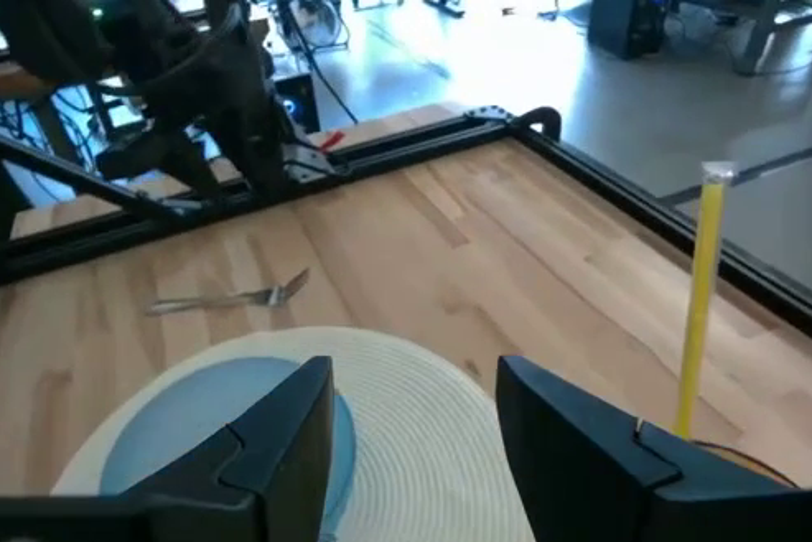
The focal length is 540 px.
Question: whats the distance to the yellow straw from the gripper fingers
Answer in meters.
Answer: 0.155

